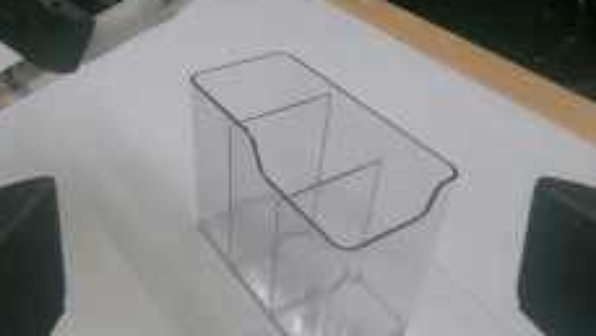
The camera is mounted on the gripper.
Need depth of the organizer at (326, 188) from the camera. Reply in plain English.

It's about 259 mm away.

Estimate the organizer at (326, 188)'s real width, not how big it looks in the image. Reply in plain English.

152 mm wide.

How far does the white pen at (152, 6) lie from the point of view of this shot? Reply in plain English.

Maybe 163 mm.

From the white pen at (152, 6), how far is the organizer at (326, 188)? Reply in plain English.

That's roughly 129 mm.

